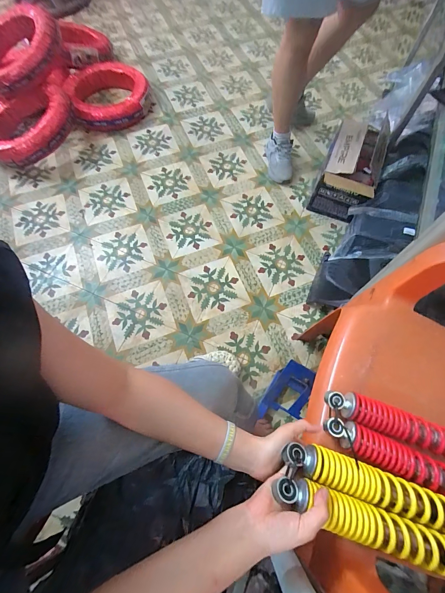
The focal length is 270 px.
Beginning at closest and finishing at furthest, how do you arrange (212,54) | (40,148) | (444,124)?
(444,124), (40,148), (212,54)

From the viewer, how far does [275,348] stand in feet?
3.027

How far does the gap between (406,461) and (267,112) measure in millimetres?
1584

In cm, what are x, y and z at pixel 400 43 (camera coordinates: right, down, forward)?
(112.1, -159.0, 170.2)

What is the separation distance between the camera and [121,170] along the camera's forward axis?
4.069 feet

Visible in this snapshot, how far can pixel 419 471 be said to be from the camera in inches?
15.46

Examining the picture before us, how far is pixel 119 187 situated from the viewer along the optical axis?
120.5cm

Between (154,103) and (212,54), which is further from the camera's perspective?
(212,54)

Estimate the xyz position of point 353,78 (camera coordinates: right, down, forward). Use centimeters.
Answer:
(72.4, -120.9, 149.8)

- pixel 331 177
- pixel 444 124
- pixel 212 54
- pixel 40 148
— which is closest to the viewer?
pixel 444 124

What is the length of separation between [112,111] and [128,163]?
27.0 cm

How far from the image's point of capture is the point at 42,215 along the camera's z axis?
1.132 metres

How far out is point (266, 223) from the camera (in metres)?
1.143

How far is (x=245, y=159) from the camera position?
127.4 cm

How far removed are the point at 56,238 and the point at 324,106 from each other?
146.5 centimetres

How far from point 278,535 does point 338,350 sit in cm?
30.0

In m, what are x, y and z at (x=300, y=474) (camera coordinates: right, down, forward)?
(0.107, 0.246, 0.372)

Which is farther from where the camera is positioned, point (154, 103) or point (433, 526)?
point (154, 103)

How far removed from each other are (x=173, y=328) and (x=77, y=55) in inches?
58.71

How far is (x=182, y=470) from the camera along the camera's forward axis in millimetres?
779

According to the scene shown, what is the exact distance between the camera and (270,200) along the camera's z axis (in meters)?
1.189

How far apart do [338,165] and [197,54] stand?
131.0cm

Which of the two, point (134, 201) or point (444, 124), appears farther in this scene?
point (134, 201)
